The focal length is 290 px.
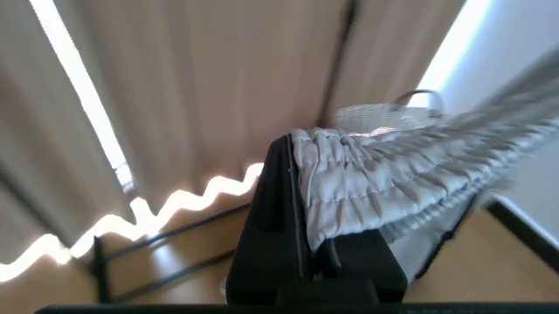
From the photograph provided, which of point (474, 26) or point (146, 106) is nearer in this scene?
point (146, 106)

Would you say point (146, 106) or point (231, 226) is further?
point (231, 226)

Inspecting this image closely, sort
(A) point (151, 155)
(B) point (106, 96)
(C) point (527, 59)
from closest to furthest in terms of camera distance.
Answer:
1. (B) point (106, 96)
2. (A) point (151, 155)
3. (C) point (527, 59)

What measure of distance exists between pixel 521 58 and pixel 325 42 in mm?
829

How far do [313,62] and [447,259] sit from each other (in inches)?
37.03

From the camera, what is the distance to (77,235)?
993 millimetres

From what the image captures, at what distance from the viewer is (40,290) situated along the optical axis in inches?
36.04

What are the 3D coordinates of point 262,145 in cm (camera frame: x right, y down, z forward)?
(-5.9, -4.4, 116.0)

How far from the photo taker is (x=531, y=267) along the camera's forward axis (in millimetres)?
1172

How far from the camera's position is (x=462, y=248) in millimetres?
1182

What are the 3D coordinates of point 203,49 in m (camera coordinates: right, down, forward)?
(-0.199, -0.287, 0.768)

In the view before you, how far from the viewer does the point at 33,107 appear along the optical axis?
27.01 inches

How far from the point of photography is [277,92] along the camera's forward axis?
3.303ft

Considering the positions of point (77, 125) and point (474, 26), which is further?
point (474, 26)

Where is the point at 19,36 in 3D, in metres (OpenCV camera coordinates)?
(-0.496, -0.231, 0.550)

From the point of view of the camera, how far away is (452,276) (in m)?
1.095

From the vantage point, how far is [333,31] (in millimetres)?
931

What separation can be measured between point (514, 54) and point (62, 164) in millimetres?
1663

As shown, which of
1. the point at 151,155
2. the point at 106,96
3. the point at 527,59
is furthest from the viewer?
the point at 527,59

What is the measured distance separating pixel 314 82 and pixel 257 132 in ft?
0.932

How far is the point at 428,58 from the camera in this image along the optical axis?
1312 millimetres

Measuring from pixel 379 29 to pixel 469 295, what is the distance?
103.9 cm

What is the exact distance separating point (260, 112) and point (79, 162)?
584 millimetres
